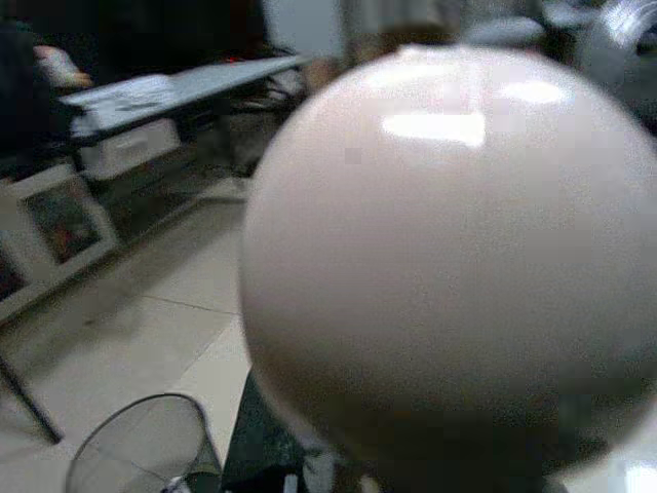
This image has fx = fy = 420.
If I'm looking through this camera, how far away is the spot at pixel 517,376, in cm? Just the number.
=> 6.6
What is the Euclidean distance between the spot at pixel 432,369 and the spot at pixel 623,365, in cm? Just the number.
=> 3.6
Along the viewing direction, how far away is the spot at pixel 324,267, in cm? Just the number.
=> 6.5
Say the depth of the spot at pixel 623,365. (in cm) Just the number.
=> 7.2
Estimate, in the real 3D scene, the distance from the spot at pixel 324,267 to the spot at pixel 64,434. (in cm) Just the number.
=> 121.0
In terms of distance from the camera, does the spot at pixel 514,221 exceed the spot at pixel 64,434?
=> No.
